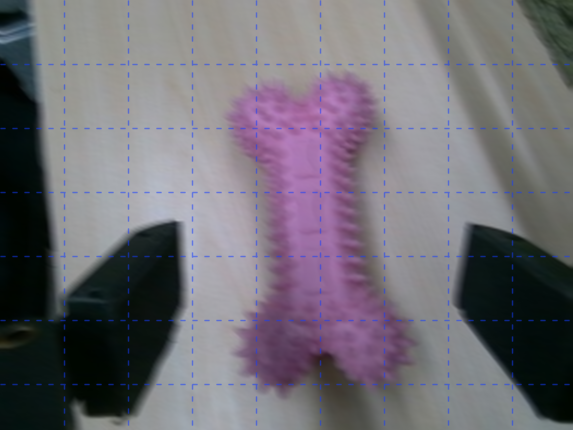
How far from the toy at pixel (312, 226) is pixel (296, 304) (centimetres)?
2.7 centimetres

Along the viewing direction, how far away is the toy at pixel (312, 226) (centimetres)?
13.5 centimetres

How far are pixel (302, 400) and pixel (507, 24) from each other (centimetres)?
18.8 centimetres

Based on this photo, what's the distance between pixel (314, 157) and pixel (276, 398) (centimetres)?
9.2 centimetres

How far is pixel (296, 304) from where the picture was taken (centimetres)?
12.8 centimetres

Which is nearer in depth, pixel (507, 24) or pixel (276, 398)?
pixel (276, 398)

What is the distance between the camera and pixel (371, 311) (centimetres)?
12.5 centimetres

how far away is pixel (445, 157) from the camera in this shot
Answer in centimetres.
16.5 centimetres

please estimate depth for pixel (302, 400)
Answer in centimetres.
14.5 centimetres

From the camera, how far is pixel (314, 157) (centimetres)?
14.4 centimetres

